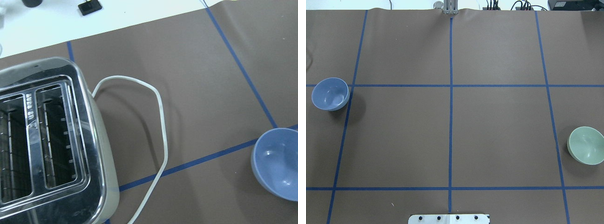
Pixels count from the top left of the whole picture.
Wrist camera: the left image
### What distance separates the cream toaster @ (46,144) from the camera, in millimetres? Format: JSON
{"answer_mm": 311}

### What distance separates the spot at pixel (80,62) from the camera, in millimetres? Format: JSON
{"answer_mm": 545}

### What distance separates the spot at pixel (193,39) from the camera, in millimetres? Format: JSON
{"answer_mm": 583}

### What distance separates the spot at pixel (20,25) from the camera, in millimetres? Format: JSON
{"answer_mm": 604}

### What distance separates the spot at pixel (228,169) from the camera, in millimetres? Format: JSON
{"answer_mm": 449}

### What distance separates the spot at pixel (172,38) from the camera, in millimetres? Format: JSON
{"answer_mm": 581}

